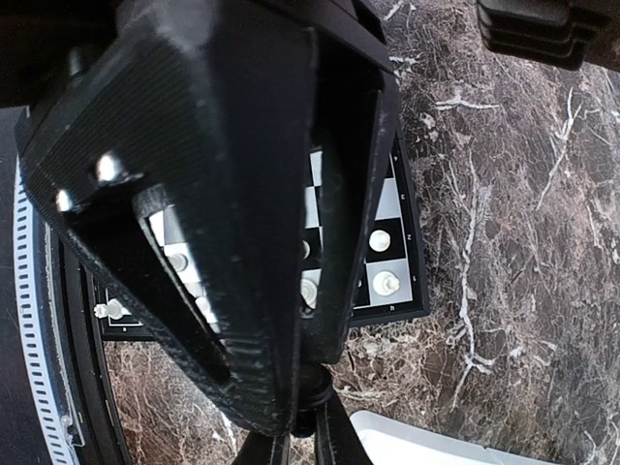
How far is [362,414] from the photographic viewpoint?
9.29 inches

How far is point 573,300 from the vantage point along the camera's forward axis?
24.3 cm

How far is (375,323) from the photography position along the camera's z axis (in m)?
0.240

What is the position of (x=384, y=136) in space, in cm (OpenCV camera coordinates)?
(1.9, -2.3, 7.4)

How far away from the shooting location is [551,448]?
0.225 meters

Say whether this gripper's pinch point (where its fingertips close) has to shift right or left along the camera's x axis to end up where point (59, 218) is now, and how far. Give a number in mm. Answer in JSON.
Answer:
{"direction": "left", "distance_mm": 50}

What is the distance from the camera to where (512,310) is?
24.7 cm

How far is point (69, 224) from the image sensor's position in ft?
0.183

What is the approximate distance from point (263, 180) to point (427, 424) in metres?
0.290

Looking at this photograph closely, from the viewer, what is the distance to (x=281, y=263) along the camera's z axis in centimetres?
4.4

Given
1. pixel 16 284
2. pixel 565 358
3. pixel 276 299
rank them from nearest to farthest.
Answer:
pixel 276 299
pixel 565 358
pixel 16 284

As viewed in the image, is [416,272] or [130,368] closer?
[416,272]

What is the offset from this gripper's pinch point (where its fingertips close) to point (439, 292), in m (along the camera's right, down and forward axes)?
(0.113, -0.004, 0.161)

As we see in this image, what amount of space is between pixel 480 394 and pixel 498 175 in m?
0.197

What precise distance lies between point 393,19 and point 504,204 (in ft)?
0.707

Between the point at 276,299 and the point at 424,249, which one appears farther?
the point at 424,249

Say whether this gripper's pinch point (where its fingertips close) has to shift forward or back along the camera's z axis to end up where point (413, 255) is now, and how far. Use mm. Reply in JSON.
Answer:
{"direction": "forward", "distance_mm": 150}

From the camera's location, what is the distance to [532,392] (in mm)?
236

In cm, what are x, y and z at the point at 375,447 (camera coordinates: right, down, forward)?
(5.6, 16.1, 21.0)

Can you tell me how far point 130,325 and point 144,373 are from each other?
0.163 ft

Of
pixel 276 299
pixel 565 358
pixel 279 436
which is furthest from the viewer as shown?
pixel 565 358

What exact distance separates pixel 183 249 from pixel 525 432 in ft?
1.183

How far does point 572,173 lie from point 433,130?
162 millimetres

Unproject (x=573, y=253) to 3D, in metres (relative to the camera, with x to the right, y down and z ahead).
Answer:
(0.265, 0.020, 0.248)

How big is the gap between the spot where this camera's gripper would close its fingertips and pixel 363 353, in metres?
0.172

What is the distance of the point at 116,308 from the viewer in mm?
243

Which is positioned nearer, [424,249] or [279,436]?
[279,436]
